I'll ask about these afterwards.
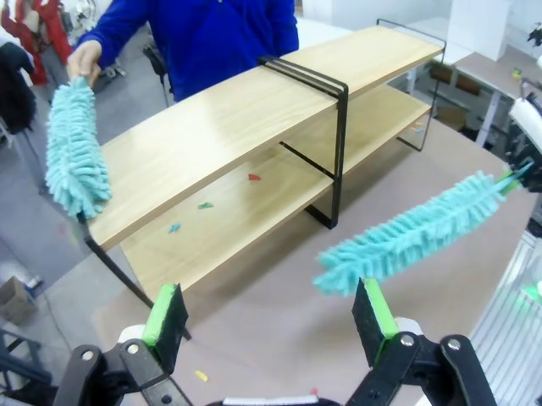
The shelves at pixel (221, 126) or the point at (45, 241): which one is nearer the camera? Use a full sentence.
Between the point at (45, 241) and the shelves at pixel (221, 126), the nearer to the camera turns out to be the shelves at pixel (221, 126).
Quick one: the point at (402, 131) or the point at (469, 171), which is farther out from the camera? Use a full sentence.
Between the point at (402, 131) and the point at (469, 171), the one that lies farther from the camera is the point at (469, 171).
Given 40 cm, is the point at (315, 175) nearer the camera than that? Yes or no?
no
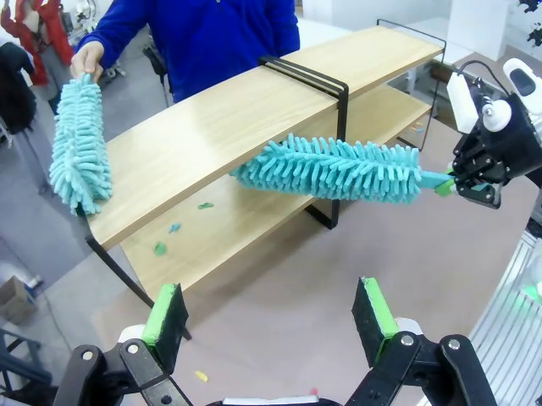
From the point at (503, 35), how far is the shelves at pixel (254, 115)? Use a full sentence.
The point at (503, 35) and the shelves at pixel (254, 115) sit about 202.8 cm from each other.
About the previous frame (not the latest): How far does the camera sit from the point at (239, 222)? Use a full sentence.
From the lens, the point at (239, 222) is about 54.7 cm away.
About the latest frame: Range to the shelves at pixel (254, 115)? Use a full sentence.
The depth of the shelves at pixel (254, 115) is 44.1 cm.
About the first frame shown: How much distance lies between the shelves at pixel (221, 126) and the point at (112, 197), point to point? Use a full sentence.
From the shelves at pixel (221, 126) to the point at (112, 197) it is 18.1 cm.
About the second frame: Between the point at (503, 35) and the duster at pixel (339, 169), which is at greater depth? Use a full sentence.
In terms of distance to the camera, between the point at (503, 35) and the duster at pixel (339, 169) the larger belongs to the point at (503, 35).
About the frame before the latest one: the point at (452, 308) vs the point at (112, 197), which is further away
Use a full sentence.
As for the point at (452, 308) and the point at (112, 197), the farther away is the point at (452, 308).
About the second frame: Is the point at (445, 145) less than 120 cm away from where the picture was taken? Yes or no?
yes
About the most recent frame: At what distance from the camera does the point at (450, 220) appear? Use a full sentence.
The point at (450, 220) lies at roughly 68.5 cm from the camera.
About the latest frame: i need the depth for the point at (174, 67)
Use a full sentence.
The point at (174, 67) has a depth from the camera of 75.9 cm.
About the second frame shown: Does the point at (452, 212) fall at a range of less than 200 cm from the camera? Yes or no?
yes
